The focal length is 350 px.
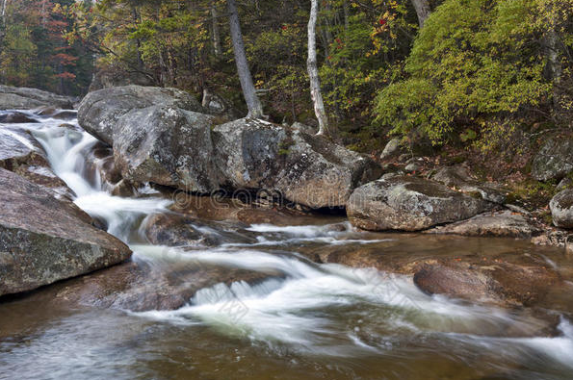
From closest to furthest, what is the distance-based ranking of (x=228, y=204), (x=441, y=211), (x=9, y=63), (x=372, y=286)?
(x=372, y=286) → (x=441, y=211) → (x=228, y=204) → (x=9, y=63)

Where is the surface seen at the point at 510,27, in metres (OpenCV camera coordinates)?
(4.59, -3.33, 7.12)

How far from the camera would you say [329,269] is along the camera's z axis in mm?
6124

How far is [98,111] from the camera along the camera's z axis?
11.4 m

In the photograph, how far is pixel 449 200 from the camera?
23.3 feet

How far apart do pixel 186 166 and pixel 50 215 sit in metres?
3.86

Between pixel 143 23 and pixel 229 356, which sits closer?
pixel 229 356

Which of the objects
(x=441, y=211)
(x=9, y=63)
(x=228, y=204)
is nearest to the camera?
(x=441, y=211)

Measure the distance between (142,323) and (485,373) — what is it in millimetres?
3631

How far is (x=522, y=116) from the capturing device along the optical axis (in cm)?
898

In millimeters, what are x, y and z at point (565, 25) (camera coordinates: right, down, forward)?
(5848, -3449, 7302)

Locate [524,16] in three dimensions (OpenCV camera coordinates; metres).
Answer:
(4.75, -3.46, 6.96)

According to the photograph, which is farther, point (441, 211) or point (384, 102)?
point (384, 102)

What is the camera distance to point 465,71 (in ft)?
26.3

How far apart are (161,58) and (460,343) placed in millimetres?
16424

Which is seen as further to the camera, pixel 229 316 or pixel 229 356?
pixel 229 316

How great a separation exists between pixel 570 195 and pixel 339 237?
169 inches

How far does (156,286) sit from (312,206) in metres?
4.70

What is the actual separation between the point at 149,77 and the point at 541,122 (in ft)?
56.2

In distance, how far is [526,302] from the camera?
434 cm

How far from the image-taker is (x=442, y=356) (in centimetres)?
347

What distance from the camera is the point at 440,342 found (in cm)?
379

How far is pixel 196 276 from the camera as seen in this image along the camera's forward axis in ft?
17.8
